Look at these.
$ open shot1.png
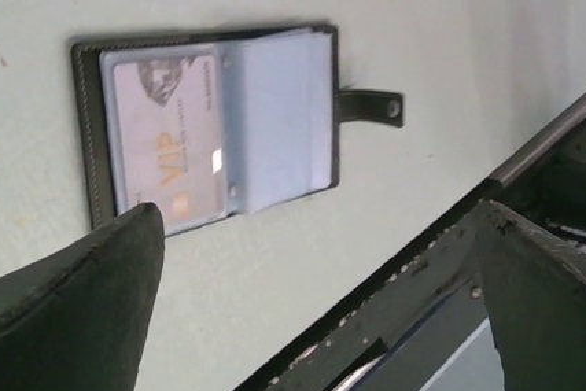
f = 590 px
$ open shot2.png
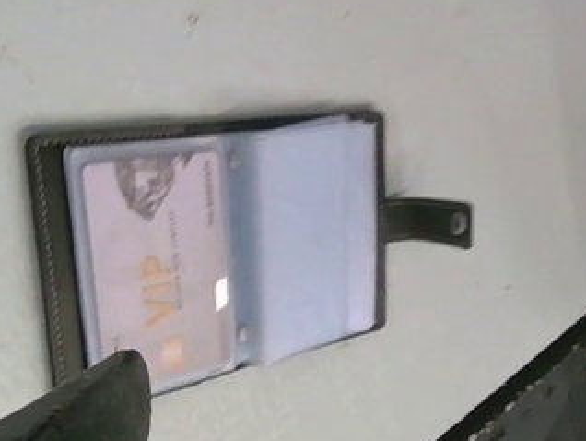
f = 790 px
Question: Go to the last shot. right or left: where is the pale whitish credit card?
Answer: left

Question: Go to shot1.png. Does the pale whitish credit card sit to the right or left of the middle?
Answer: left

